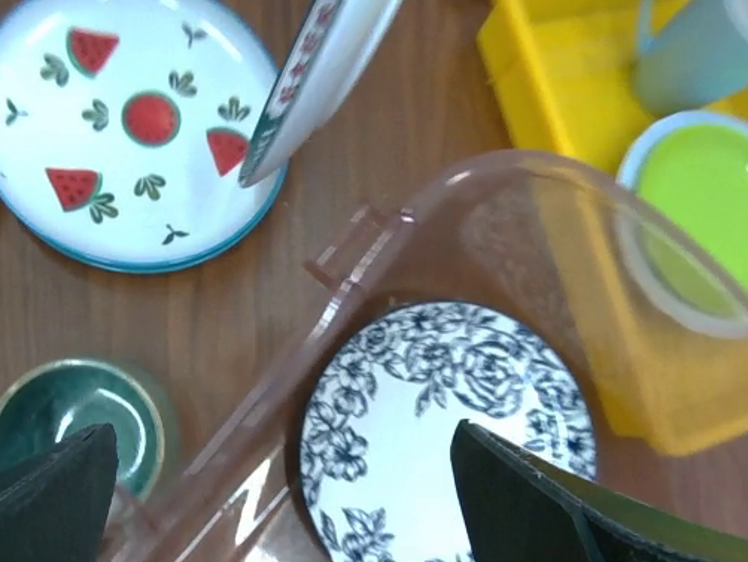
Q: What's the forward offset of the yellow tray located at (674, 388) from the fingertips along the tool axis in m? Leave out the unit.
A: 0.138
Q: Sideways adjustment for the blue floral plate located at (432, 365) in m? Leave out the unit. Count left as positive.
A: -0.105
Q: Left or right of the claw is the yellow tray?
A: right
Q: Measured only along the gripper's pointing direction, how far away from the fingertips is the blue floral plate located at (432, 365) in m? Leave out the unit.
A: 0.185
